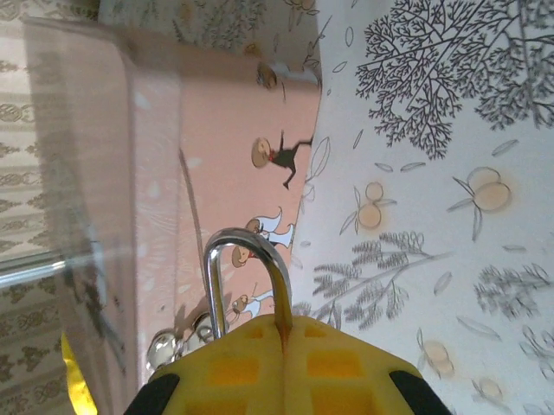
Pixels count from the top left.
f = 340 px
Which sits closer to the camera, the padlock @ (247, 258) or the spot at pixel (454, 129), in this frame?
the spot at pixel (454, 129)
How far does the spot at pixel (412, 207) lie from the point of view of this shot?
13.1 cm
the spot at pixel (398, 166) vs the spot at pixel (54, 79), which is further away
the spot at pixel (54, 79)
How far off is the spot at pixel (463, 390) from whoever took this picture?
12.8 cm
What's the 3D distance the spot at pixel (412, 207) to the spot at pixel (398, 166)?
1.7 cm
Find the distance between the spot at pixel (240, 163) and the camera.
13.6 cm
